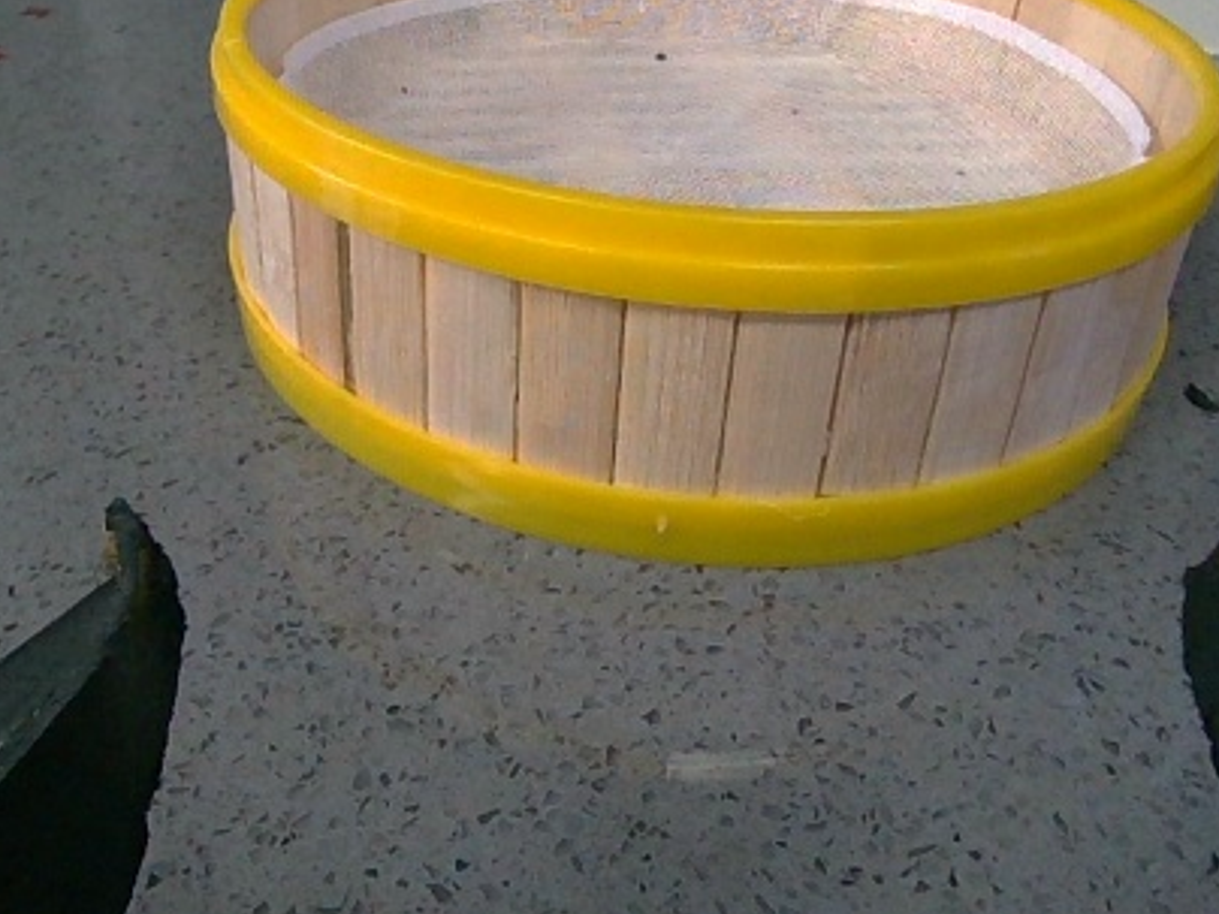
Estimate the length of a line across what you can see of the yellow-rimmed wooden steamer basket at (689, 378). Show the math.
Real span ≈ 17.6 cm
Opposite edges: (233, 188), (1174, 273)
Span in pixels = √((1174 - 233)² + (273 - 188)²) = 945 px
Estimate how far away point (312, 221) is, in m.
0.212
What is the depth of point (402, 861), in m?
0.160
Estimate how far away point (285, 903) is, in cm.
15.4
